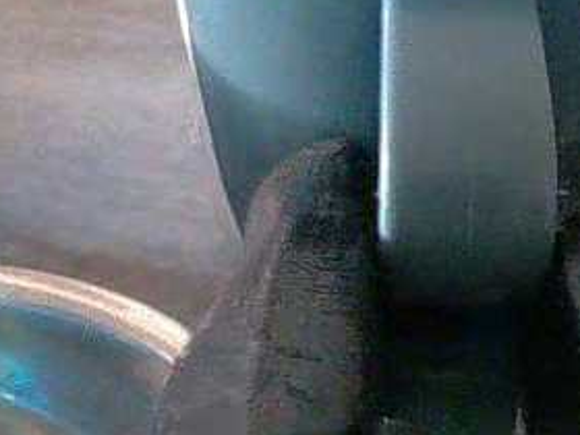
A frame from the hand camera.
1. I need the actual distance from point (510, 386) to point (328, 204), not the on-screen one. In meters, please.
Approximately 0.024 meters.
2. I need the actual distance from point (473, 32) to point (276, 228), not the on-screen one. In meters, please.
Approximately 0.025 meters.
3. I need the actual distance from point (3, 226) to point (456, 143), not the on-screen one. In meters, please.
Approximately 0.122 meters.
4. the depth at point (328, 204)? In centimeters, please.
Approximately 7.6 centimeters.
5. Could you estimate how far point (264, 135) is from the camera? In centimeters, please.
Maybe 10.6 centimeters.
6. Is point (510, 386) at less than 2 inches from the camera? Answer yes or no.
no
